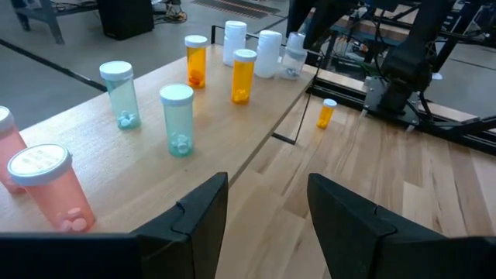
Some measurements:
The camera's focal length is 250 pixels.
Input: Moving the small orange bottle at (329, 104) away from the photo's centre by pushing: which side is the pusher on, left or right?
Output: left
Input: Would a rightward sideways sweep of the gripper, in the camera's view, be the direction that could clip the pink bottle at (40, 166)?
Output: no
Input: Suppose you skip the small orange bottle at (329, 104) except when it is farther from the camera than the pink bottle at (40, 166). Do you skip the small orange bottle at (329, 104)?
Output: no
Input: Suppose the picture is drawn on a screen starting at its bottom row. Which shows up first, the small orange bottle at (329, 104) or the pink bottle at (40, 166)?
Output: the pink bottle
